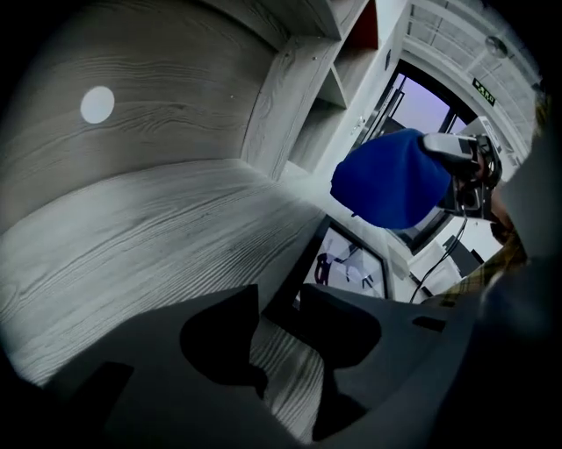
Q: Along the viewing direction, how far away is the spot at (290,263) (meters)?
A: 0.144 meters
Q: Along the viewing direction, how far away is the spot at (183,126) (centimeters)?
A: 17.0 centimeters
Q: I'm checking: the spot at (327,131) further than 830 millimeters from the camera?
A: no
